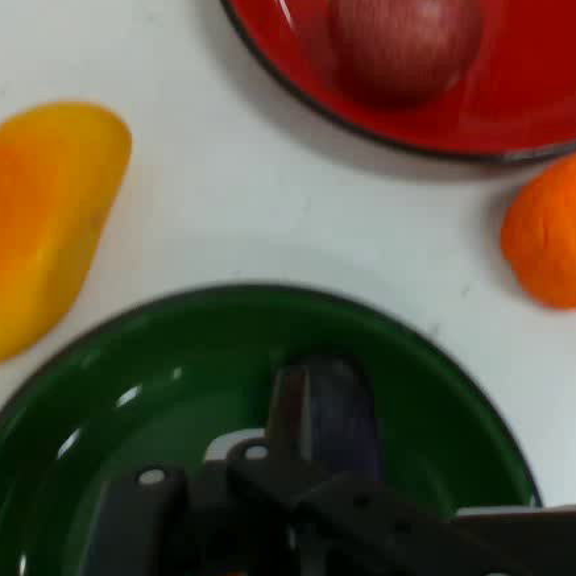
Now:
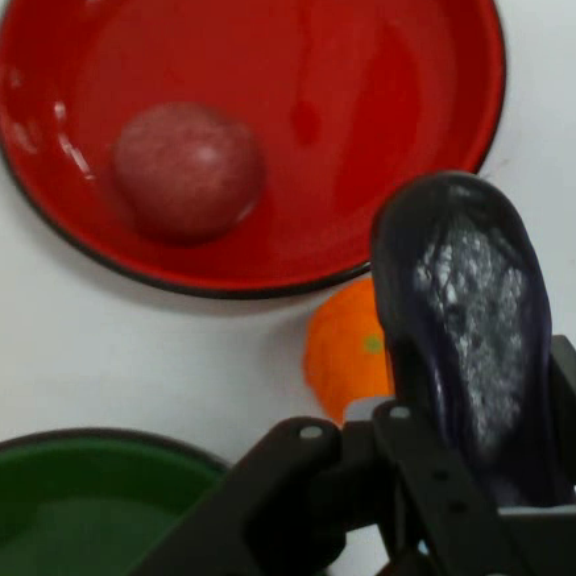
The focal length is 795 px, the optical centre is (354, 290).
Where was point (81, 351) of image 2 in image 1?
[278, 204]
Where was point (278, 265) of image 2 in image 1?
[481, 138]
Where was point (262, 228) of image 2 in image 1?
[466, 100]
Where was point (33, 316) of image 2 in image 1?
[232, 166]
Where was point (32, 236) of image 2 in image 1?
[232, 86]
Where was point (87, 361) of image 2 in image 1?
[284, 215]
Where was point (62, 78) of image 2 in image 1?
out of view
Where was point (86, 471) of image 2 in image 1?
[293, 315]
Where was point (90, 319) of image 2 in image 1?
[287, 174]
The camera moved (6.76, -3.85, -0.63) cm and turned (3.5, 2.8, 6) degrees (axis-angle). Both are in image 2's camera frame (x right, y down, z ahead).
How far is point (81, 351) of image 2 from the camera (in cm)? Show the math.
Same point in image 1: (278, 204)
Lens distortion: small
Without the rotation = (278, 204) rotated by (-3.5, -2.8, -6) degrees = (233, 263)
Disparity in x = 233 - 81 = 152 px
Pixels from centre = 233 - 354 = -121 px
Depth = (focal length · move right - pixels from centre · move ahead) / disparity = (795 · 6.76 - (-121) · (-0.63)) / 152 = (5374.2 - 76.23) / 152 = 5297.97 / 152 = 34.9 cm
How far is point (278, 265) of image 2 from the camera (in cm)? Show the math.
Same point in image 1: (481, 138)
Lens distortion: small
Without the rotation = (481, 138) rotated by (-3.5, -2.8, -6) degrees = (427, 178)
Disparity in x = 427 - 278 = 149 px
Pixels from centre = 427 - 354 = 73 px
Depth = (focal length · move right - pixels from centre · move ahead) / disparity = (795 · 6.76 - 73 · (-0.63)) / 149 = (5374.2 - (-45.99)) / 149 = 5420.19 / 149 = 36.4 cm
